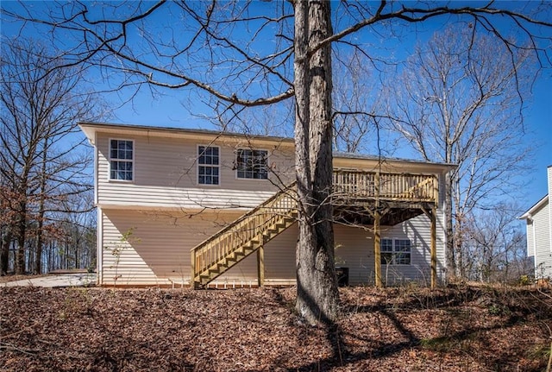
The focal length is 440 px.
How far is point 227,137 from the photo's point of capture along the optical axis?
14820 mm

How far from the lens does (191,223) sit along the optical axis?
15.7 m

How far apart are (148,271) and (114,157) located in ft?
13.2

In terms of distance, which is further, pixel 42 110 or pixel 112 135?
pixel 42 110

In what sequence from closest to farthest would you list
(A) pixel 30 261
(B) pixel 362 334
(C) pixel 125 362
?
(C) pixel 125 362, (B) pixel 362 334, (A) pixel 30 261

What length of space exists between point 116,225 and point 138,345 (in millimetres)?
8253

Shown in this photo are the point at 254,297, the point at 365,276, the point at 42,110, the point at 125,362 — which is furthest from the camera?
the point at 42,110

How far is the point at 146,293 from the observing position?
1042 cm

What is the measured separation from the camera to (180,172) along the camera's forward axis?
15.6 meters

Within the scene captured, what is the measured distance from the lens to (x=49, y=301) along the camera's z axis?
361 inches

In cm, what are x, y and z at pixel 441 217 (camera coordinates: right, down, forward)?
(685, 132, 1845)

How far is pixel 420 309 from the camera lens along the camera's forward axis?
9680 millimetres

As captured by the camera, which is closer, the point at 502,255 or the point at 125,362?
the point at 125,362

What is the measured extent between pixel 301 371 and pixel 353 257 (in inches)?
449

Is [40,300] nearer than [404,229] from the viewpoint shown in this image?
Yes

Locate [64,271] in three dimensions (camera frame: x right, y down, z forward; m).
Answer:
(-12.98, 5.23, 27.27)

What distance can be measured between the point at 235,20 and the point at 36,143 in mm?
17881

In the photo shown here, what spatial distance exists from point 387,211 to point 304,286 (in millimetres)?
7101

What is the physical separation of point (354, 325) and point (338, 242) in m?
9.21

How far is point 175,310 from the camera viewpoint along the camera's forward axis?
9.27 meters

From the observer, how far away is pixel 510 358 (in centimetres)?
724

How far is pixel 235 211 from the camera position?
51.9 feet

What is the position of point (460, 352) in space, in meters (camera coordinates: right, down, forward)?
(3.05, 2.76, 7.37)
